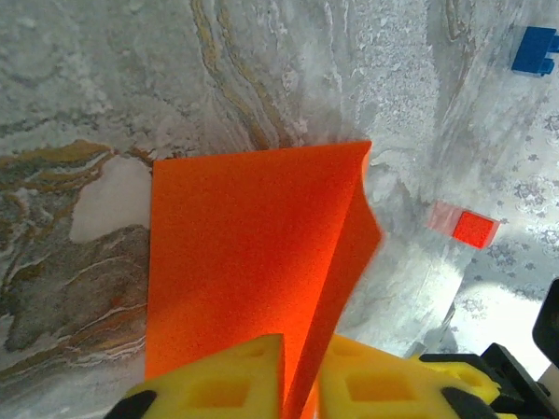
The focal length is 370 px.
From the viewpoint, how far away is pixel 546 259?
0.587 metres

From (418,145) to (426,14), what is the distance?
0.067 m

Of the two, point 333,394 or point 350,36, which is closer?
point 333,394

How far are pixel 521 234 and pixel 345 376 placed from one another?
2.211 feet

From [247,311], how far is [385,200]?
102mm

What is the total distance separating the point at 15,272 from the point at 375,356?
7.0cm

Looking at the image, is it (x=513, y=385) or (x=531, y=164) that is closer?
(x=513, y=385)

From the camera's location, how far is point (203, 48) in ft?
0.251

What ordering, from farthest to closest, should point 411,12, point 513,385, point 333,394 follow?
point 513,385, point 411,12, point 333,394

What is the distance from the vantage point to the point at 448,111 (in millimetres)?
209

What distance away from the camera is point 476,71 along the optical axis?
0.219 m

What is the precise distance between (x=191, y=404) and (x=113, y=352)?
38 mm

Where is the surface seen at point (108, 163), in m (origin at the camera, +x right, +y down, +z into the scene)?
(-0.033, -0.009, 0.071)

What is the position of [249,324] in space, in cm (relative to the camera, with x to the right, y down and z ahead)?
(-1.0, 3.9, 12.3)

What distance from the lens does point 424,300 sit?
385 millimetres

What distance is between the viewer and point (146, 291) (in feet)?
0.295

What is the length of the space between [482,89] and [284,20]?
0.210 metres

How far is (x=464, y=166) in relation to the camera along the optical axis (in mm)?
292

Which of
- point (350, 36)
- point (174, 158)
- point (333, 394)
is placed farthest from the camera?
point (350, 36)

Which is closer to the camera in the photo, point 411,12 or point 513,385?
point 411,12

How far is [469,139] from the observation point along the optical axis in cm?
27.1

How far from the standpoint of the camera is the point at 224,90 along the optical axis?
0.085m

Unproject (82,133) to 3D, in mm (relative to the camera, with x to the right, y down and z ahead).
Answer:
(-35, -13, 65)
